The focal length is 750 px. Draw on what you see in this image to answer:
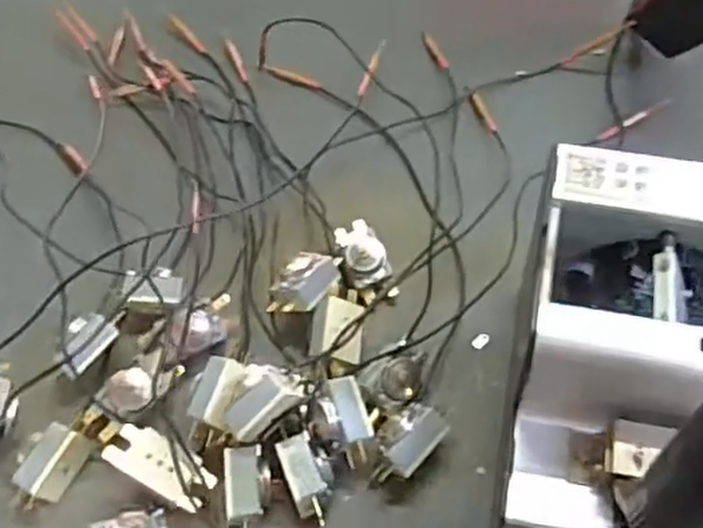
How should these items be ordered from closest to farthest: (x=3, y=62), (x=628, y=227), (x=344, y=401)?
(x=628, y=227) → (x=344, y=401) → (x=3, y=62)

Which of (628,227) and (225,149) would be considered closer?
(628,227)

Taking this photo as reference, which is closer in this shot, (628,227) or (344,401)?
(628,227)

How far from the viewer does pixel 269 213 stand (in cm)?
52.2

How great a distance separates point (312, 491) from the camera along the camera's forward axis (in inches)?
16.15

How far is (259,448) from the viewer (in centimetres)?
42.4

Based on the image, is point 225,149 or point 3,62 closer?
point 225,149

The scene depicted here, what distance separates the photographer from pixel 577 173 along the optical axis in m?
0.369

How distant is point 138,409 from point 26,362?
8.9 cm

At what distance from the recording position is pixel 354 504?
1.421 feet

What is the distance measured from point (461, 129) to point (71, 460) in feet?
1.168

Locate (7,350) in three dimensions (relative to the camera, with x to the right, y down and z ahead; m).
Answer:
(-0.210, 0.053, 0.480)

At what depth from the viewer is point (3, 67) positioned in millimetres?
687

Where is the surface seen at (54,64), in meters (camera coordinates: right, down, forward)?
(-0.265, -0.179, 0.696)

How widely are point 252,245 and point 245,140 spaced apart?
107mm

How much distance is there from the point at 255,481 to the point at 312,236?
0.555 ft

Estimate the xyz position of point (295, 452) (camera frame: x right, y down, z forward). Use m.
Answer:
(-0.030, 0.105, 0.423)

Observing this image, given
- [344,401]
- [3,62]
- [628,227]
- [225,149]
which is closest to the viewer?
[628,227]

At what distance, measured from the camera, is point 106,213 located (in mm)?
548

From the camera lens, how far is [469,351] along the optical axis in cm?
48.2

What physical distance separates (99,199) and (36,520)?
0.220m

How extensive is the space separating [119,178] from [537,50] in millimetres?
416

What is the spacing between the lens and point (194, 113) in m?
0.580
